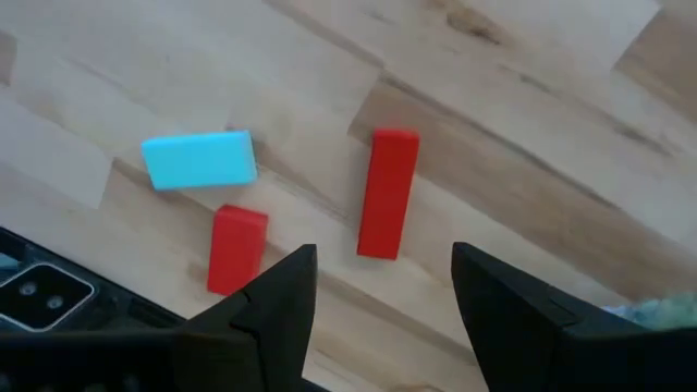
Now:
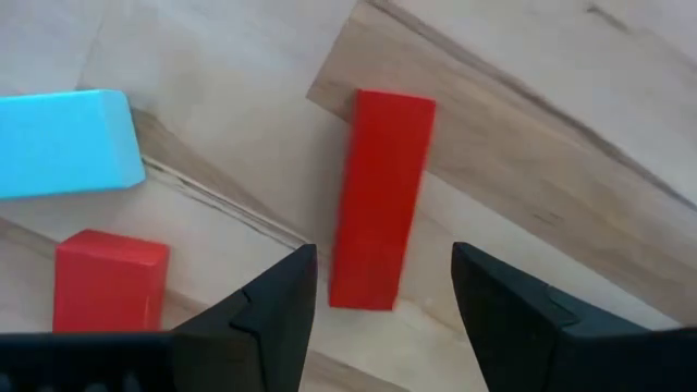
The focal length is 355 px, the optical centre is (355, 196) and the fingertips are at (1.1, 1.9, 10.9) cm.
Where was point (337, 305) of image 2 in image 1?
[361, 254]
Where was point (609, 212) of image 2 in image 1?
[546, 206]
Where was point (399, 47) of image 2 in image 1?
[402, 105]
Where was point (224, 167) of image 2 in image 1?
[300, 171]
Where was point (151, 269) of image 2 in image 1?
[260, 227]
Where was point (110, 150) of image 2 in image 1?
[243, 163]
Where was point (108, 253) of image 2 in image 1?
[238, 218]
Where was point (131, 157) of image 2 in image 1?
[250, 167]
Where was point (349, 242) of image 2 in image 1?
[369, 216]
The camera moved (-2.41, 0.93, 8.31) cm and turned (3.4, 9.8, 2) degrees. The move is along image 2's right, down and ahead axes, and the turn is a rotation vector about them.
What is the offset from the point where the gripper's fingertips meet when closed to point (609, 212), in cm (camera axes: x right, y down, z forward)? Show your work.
Same point in image 1: (546, 206)
Lens distortion: small
Corrected for the turn = (546, 206) rotated by (-3.4, -9.8, -2) degrees = (475, 221)
Parallax in x = 475 - 609 = -134 px
Pixels from centre = 475 - 355 = 120 px
Depth = (focal length · move right - pixels from centre · move ahead) / parallax = (355 · (-2.41) - 120 · 8.31) / (-134) = (-855.55 - 997.2) / (-134) = -1852.75 / (-134) = 13.8 cm
Right of the camera = (x - centre x) · depth / focal length = (609 - 355) · 13.8 / 355 = 9.9 cm
Down from the camera = (y - centre y) · depth / focal length = (212 - 196) · 13.8 / 355 = 0.6 cm
Offset = (right, down, depth) - fingertips = (9.9, 0.6, 13.8) - (1.1, 1.9, 10.9) = (8.8, -1.3, 2.9) cm
Between the fingers? no
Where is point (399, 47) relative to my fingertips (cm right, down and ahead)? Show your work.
Same point in image 1: (402, 105)
Lens distortion: small
Corrected for the turn = (402, 105) rotated by (-3.4, -9.8, -2) degrees = (338, 127)
Parallax in y = 127 - 47 = 80 px
Pixels from centre = 127 - 196 = -69 px
Depth = (focal length · move down - pixels from centre · move ahead) / parallax = (355 · 0.93 - (-69) · 8.31) / 80 = (330.15 - (-573.39)) / 80 = 903.54 / 80 = 11.3 cm
Right of the camera = (x - centre x) · depth / focal length = (399 - 355) · 11.3 / 355 = 1.4 cm
Down from the camera = (y - centre y) · depth / focal length = (47 - 196) · 11.3 / 355 = -4.7 cm
Offset = (right, down, depth) - fingertips = (1.4, -4.7, 11.3) - (1.1, 1.9, 10.9) = (0.3, -6.6, 0.4) cm
Between the fingers? no
